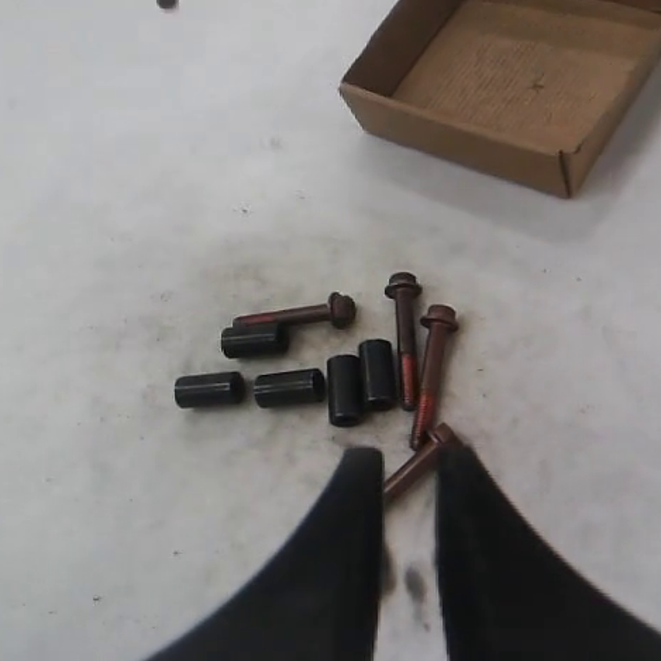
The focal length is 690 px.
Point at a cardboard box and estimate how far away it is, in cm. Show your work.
Position in the image: (510, 88)
Edge pixels: (343, 97), (634, 97)
Span in the image = 634 - 343 = 291 px
True span ≈ 16.7 cm
Distance from the camera = focal length · true span / span in the image = 690 · 16.7 / 291 = 39.6 cm
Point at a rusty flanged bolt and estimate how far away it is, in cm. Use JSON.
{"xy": [338, 310], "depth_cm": 36.9}
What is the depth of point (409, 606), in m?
0.303
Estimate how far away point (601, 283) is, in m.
0.349
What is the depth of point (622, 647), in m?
0.063
